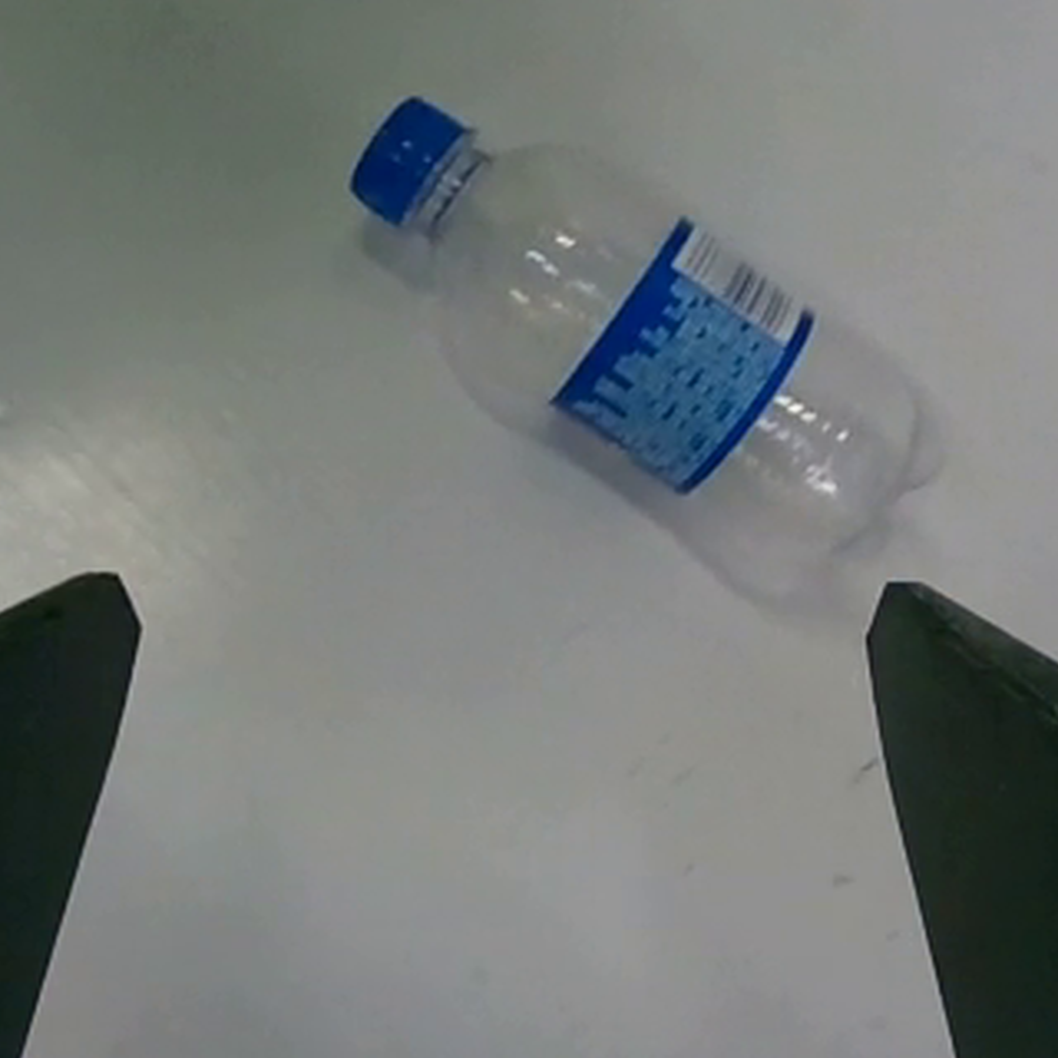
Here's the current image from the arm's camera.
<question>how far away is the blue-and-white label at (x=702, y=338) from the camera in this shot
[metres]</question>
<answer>Approximately 0.30 m.</answer>
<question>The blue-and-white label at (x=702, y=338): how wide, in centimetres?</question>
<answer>The blue-and-white label at (x=702, y=338): about 4 cm.</answer>
